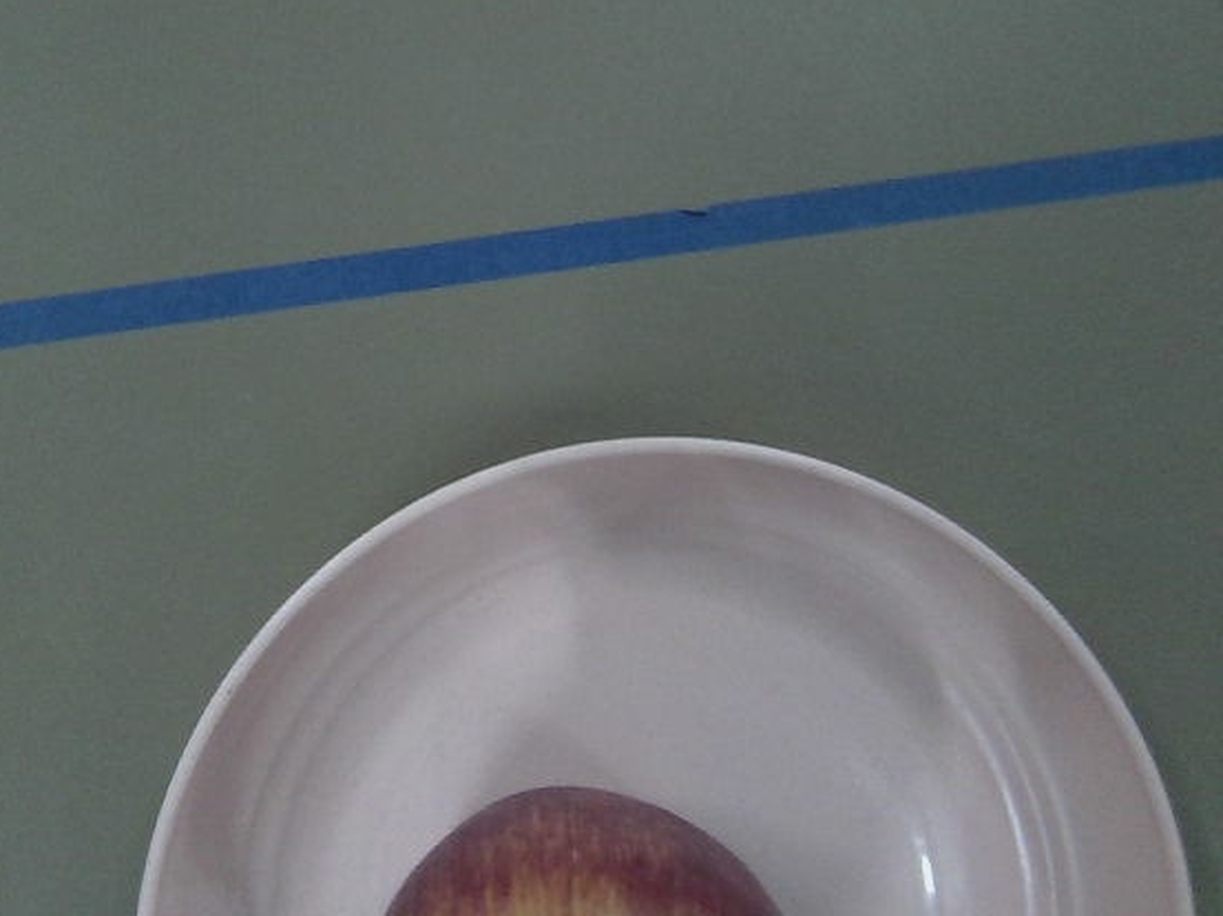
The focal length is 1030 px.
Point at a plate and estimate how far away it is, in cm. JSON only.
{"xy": [733, 633], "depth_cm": 21.4}
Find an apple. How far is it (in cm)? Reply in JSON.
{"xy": [567, 886], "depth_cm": 16.2}
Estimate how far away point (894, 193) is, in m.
0.22
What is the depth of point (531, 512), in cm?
20.4
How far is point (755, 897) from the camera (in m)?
0.17
